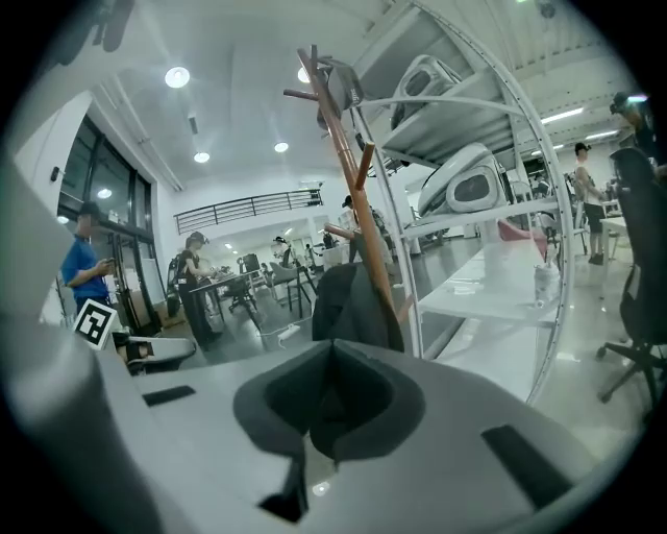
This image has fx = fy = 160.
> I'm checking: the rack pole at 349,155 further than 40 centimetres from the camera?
no
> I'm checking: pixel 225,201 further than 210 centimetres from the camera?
yes
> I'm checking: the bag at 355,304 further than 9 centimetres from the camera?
yes
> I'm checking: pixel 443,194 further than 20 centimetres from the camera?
yes
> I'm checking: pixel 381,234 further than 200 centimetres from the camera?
yes
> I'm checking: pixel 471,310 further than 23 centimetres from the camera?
yes
